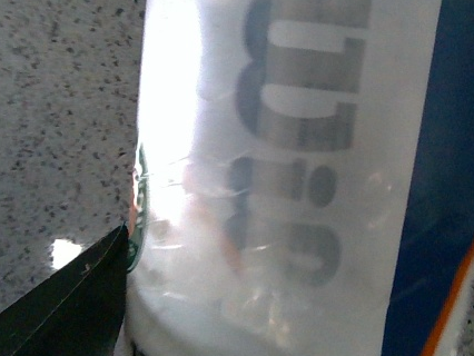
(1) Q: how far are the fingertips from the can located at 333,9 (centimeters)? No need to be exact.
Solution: It measures 6 centimeters.
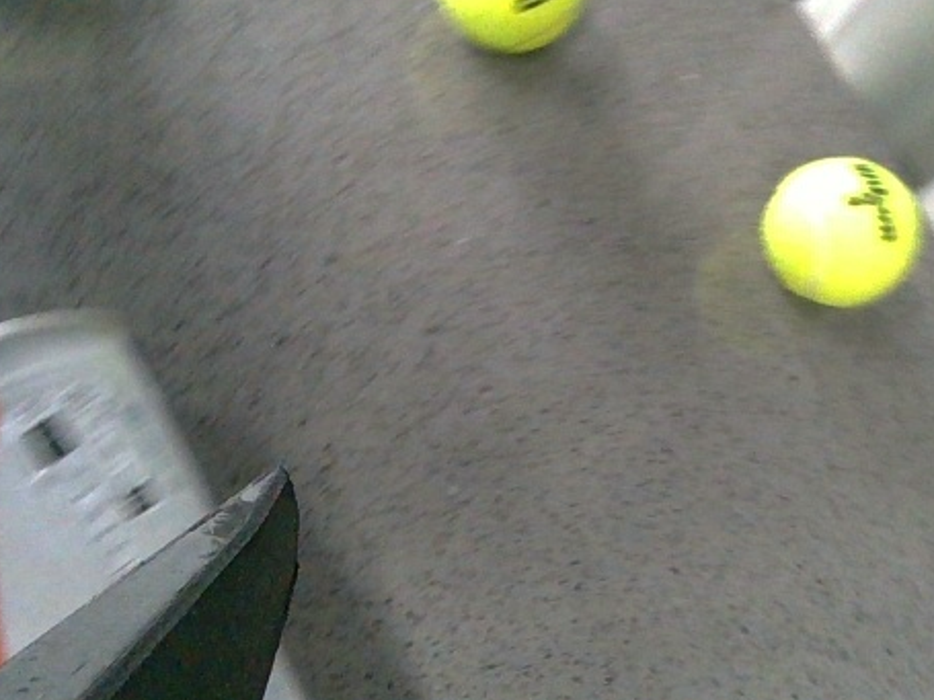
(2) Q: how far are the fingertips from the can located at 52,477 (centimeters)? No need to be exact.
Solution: It measures 17 centimeters.
